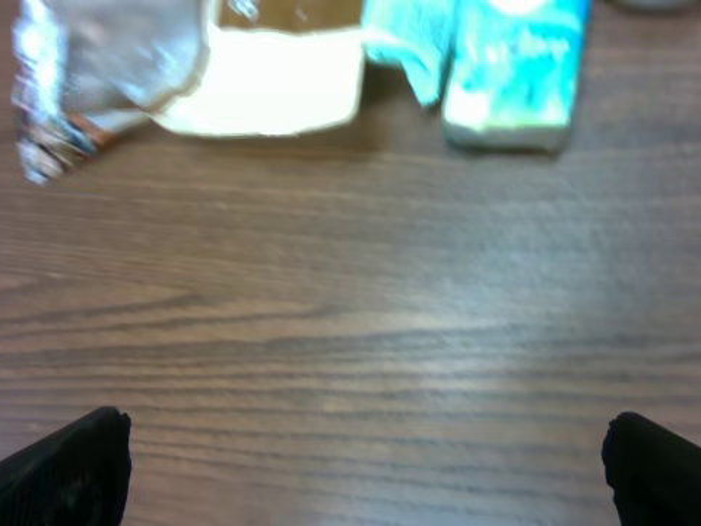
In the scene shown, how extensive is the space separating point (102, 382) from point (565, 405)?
0.755ft

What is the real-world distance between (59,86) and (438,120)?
19.8 cm

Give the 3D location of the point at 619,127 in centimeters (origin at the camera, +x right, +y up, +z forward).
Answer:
(11.4, 5.7, 19.2)

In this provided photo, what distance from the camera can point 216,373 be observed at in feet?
0.779

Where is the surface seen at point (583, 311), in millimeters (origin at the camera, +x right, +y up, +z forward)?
(95, -20, 186)

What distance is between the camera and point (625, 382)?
0.584ft

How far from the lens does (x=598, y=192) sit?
19.1cm

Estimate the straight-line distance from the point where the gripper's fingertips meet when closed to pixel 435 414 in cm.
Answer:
11.4

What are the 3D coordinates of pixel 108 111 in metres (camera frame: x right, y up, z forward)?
(-0.120, 0.076, 0.243)

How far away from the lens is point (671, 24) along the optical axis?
0.191 m

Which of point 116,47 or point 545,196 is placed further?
point 116,47

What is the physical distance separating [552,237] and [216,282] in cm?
16.2

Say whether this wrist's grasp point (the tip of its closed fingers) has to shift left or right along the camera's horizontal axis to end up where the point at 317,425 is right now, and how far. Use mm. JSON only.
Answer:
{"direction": "left", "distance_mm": 20}

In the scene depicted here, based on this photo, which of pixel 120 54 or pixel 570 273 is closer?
pixel 570 273

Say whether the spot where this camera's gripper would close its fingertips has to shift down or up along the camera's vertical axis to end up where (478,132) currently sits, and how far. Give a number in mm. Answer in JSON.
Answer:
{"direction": "up", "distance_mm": 88}

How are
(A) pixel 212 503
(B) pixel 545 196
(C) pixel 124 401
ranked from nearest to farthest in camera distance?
(B) pixel 545 196, (A) pixel 212 503, (C) pixel 124 401

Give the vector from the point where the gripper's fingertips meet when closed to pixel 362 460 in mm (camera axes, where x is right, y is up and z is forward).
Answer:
(0, -52, 113)

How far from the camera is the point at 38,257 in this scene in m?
0.287

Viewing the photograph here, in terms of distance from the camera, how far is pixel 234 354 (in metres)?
0.236

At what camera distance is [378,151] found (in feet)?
0.742

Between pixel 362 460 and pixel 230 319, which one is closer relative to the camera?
pixel 362 460

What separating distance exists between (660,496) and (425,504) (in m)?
0.138

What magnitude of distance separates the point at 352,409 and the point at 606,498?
10.7cm

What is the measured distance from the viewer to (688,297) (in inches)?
6.88

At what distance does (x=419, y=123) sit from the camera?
0.726 feet

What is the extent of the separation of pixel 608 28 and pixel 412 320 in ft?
0.507

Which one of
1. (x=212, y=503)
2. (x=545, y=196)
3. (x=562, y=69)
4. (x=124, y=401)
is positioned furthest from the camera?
(x=124, y=401)
